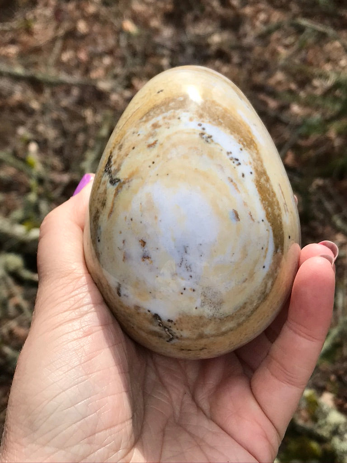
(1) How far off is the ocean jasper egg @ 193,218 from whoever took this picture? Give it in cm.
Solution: 19.5 centimeters.
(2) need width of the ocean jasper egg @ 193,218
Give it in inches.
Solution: Maybe 2.6 inches.
